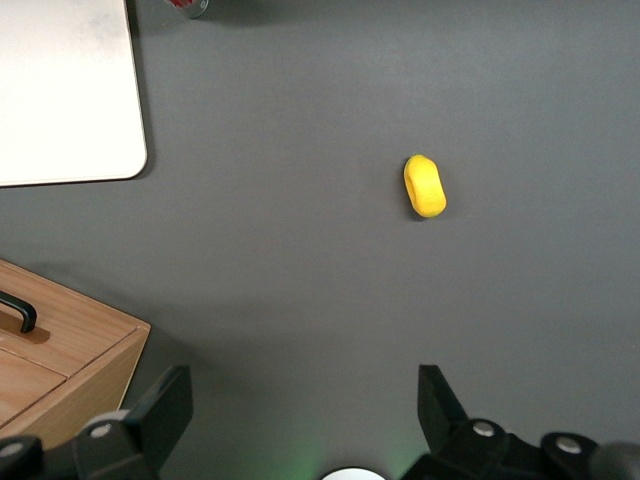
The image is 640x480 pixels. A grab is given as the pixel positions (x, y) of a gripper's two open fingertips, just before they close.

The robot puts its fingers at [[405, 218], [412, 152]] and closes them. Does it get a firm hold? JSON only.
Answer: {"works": false, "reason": "slips"}

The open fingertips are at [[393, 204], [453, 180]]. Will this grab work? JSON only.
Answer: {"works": true}

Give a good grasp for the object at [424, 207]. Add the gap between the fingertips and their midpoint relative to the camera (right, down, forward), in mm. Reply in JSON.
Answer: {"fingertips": [[399, 192], [443, 180]], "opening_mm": 60, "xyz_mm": [130, -73, 519]}

